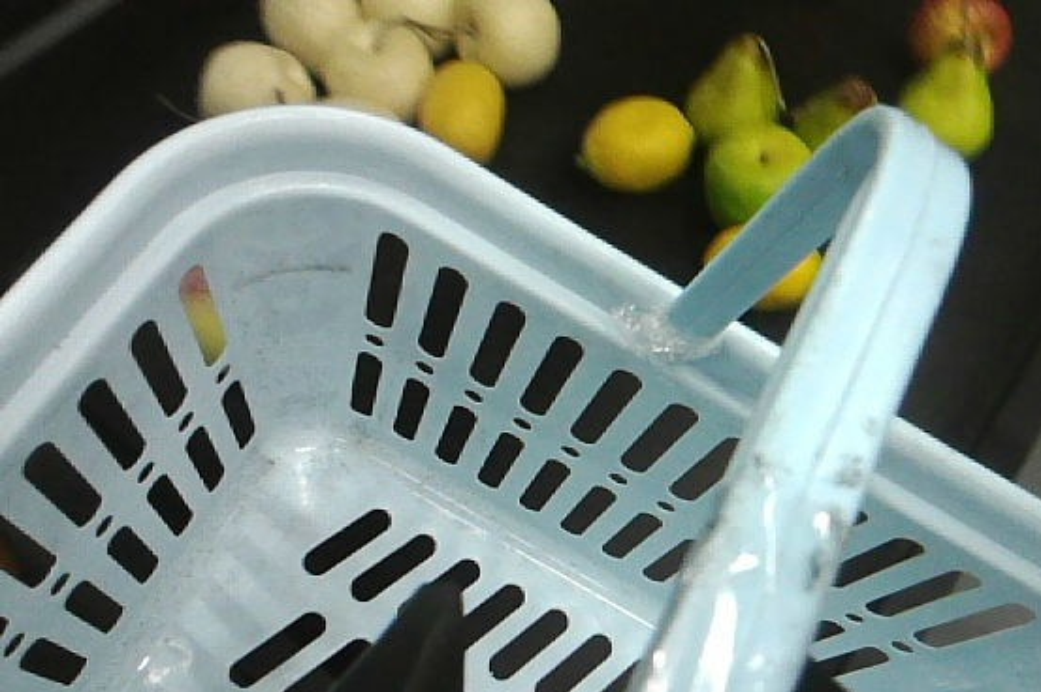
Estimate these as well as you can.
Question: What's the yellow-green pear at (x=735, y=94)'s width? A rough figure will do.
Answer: 7 cm.

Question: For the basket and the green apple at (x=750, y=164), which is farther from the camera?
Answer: The green apple.

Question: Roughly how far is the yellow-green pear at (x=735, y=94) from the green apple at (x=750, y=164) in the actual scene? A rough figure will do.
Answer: 7 cm.

